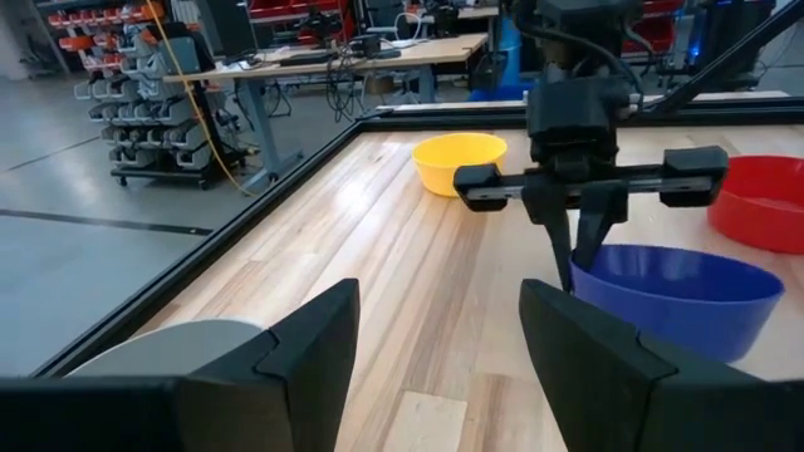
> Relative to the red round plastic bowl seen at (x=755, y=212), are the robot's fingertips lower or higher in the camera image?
Lower
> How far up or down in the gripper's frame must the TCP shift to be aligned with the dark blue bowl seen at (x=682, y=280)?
6.7 centimetres down
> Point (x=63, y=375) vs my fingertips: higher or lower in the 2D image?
Lower
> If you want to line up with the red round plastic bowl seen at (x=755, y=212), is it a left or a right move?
Right
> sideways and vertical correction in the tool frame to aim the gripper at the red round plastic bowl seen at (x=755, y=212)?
28.3 centimetres to the right / 4.7 centimetres down
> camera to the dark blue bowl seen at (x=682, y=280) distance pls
Roughly 26.6 centimetres
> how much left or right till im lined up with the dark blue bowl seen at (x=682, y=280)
17.3 centimetres to the right
